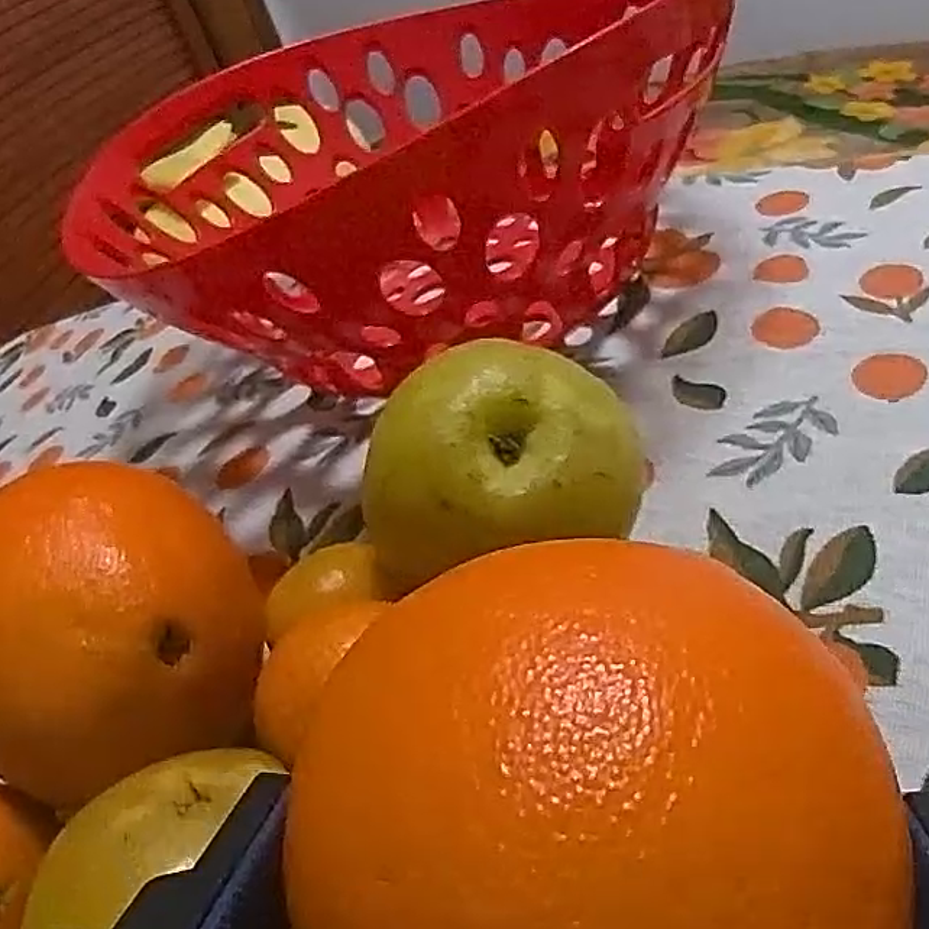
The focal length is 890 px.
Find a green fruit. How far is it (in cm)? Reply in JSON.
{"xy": [502, 447], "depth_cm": 16.4}
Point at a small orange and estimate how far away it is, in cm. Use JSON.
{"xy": [301, 663], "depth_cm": 15.5}
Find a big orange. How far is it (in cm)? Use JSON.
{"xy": [599, 845], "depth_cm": 7.8}
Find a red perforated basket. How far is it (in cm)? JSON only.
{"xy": [358, 200], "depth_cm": 18.1}
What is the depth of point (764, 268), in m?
0.288
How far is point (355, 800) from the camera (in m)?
0.088
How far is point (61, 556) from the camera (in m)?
0.146
